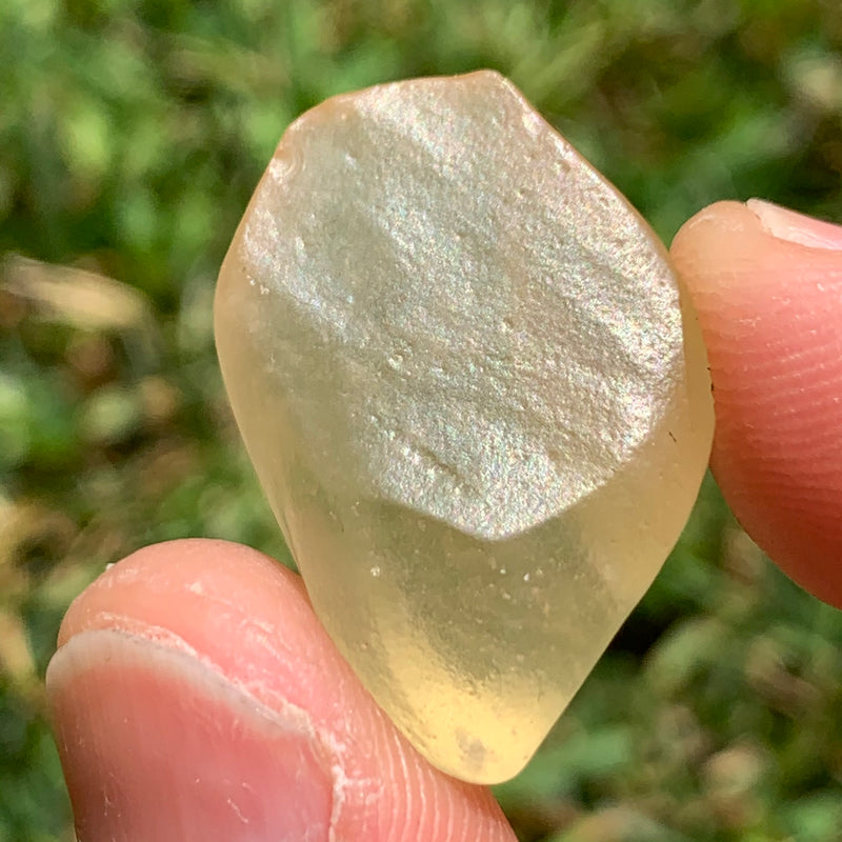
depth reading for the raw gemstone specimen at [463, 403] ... 0.070 m
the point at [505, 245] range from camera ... 0.071 m
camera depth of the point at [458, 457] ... 0.069 m
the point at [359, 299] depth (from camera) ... 0.070 m
